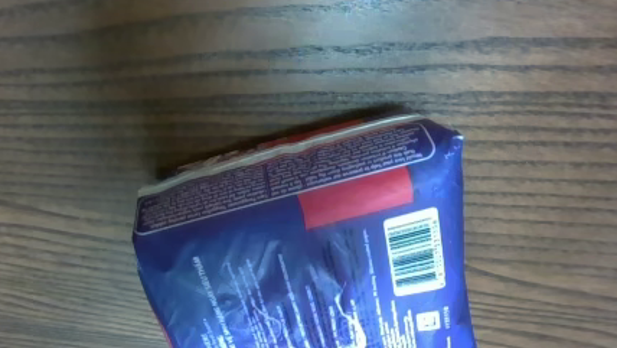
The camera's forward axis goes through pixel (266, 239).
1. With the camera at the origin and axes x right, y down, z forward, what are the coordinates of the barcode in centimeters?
(5.0, -0.3, 16.0)
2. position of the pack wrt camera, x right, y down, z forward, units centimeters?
(1.1, -0.1, 16.0)
